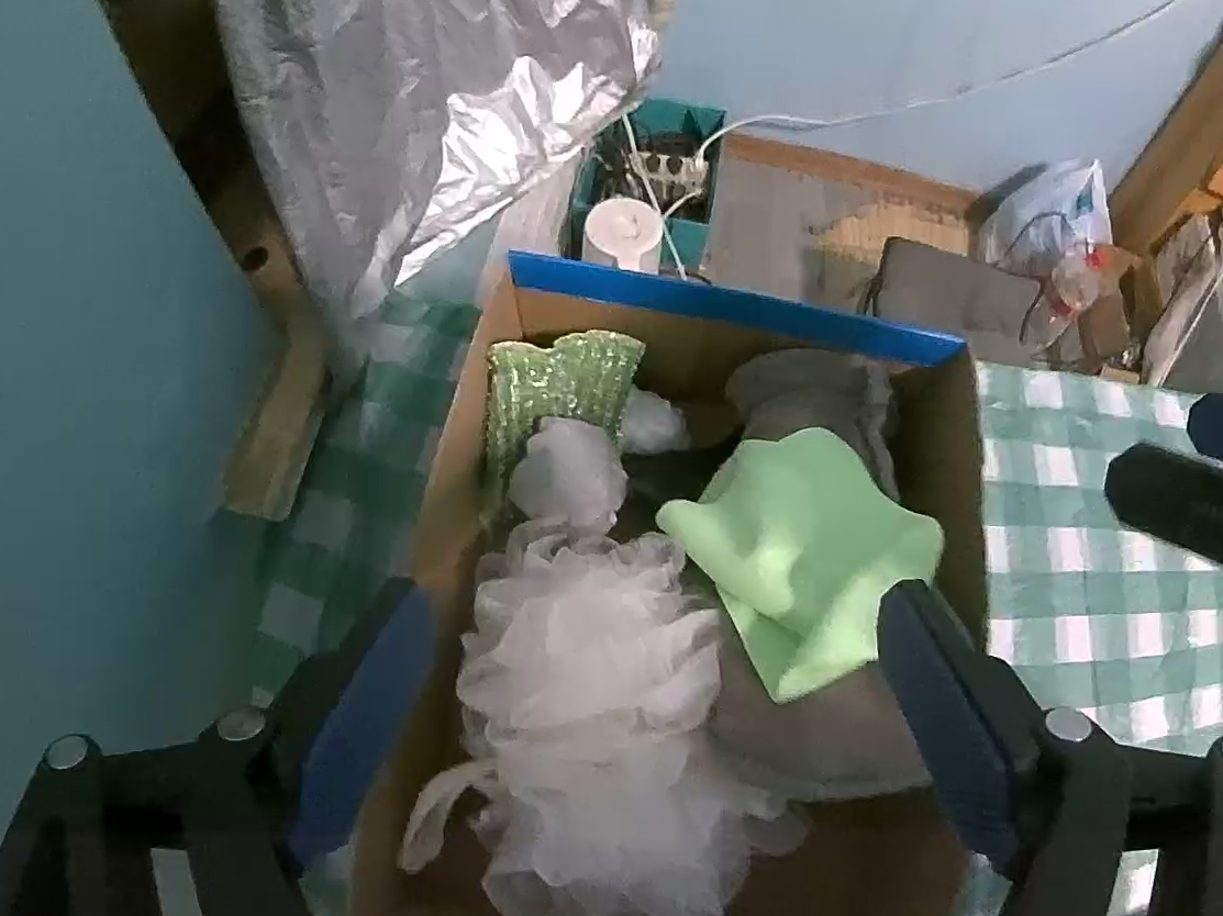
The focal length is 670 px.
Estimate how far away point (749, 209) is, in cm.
139.3
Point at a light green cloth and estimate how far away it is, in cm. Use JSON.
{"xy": [798, 542], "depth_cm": 25.3}
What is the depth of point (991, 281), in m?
1.010
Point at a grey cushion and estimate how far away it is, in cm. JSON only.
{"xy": [809, 717], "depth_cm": 21.3}
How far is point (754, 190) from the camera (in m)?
1.416
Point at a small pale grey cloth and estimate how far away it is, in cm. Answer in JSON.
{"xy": [567, 477], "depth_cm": 29.8}
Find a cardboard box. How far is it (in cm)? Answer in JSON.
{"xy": [968, 477], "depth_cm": 27.6}
